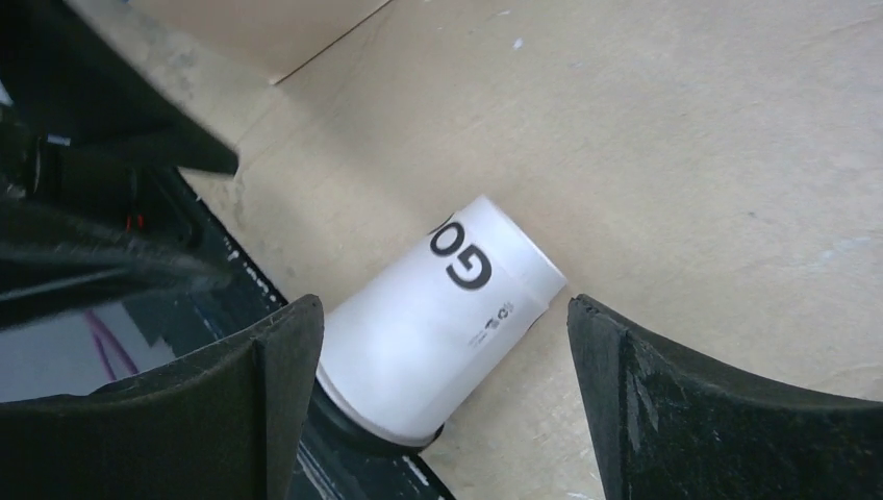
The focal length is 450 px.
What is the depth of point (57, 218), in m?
0.131
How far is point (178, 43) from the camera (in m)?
0.390
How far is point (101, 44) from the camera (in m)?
0.153
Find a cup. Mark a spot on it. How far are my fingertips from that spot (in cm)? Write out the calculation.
Where the fingertips would meet: at (445, 303), depth ≈ 15.0 cm
Cup: at (421, 333), depth ≈ 20.3 cm
Ahead = object depth - fingertip depth = 20.3 - 15.0 = 5.3 cm
Right of the fingertips ≈ -1.1 cm
Down from the fingertips ≈ 1.9 cm
Distance = sqrt(ahead^2 + right^2 + down^2) = sqrt(5.3^2 + (-1.1)^2 + 1.9^2) = 5.7 cm
